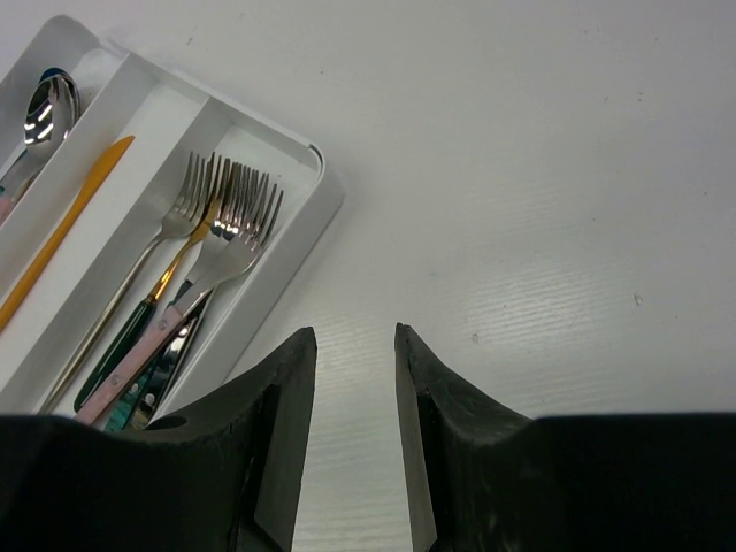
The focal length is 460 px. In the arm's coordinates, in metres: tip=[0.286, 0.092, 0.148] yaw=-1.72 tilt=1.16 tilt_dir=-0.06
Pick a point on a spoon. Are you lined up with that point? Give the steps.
Spoon: pixel (54, 106)
Going straight down, the gripper lands at: (408, 369)
Error right in the image ~ -0.244 m
Error up in the image ~ 0.190 m
Image right, in the arm's axes = (cos(yaw), sin(yaw)) = (cos(-1.72), sin(-1.72)) = (-0.149, -0.989)
Image up, in the arm's axes = (-sin(yaw), cos(yaw)) = (0.989, -0.149)
Move = error right * image right + error up * image up = -0.244 * (-0.149, -0.989) + 0.190 * (0.989, -0.149) = (0.224, 0.213) m
New position = tip + move = (0.286, 0.092) + (0.224, 0.213) = (0.510, 0.305) m
Distance to move = sqrt(0.224**2 + 0.213**2) = 0.309 m
Lined up (within 0.02 m)? 0.309 >= 0.02, so no
